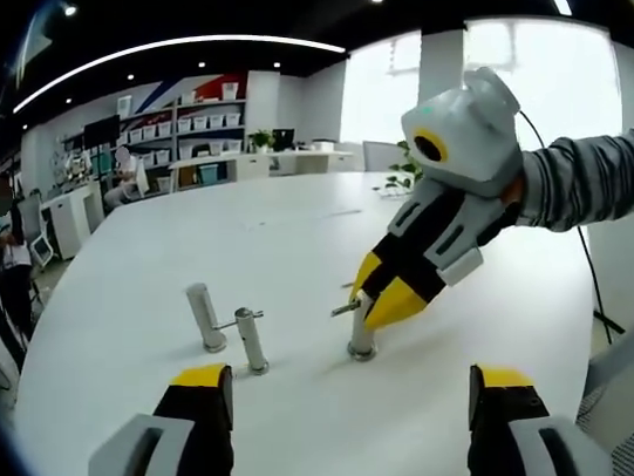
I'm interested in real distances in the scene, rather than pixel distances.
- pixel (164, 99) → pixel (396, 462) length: 5848 mm
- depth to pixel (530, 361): 161 mm
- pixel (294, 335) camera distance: 226 mm
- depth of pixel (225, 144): 4506 mm
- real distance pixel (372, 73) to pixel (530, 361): 4307 mm
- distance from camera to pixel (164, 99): 3842 mm
